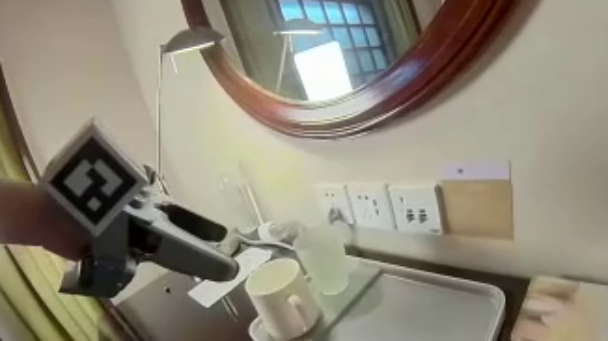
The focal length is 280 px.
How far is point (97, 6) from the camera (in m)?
1.027
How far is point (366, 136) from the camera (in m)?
0.464
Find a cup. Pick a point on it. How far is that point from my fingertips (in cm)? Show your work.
Where the fingertips would meet: pixel (282, 340), depth ≈ 10.7 cm
Cup: pixel (282, 295), depth ≈ 35.5 cm
Ahead = object depth − fingertip depth = 35.5 − 10.7 = 24.8 cm
Right of the fingertips ≈ -1.5 cm
Down from the fingertips ≈ 6.0 cm
Straight-line distance = √(ahead² + right² + down²) = √(24.8² + (-1.5)² + 6.0²) = 25.6 cm
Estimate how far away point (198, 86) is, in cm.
81.4
